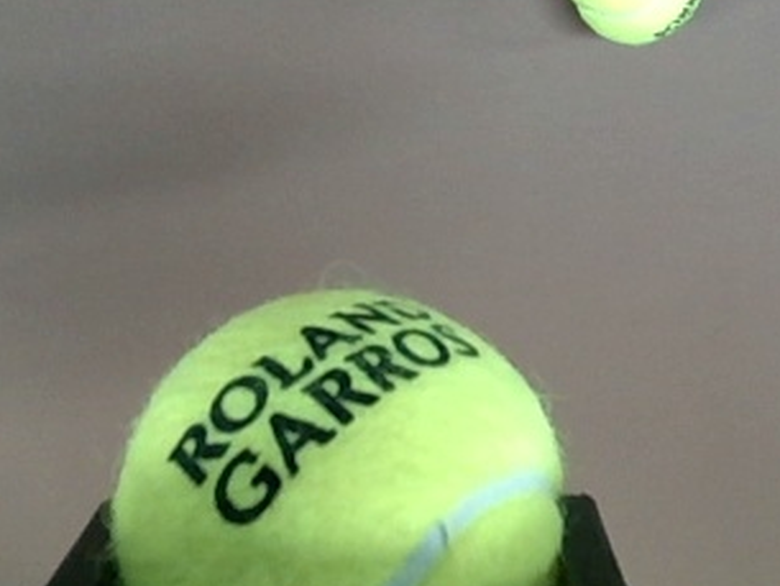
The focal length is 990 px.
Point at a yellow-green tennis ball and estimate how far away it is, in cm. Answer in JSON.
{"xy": [336, 505], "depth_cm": 12.1}
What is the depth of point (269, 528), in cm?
12.1
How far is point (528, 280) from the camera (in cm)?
59.6
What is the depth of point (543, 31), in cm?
53.6
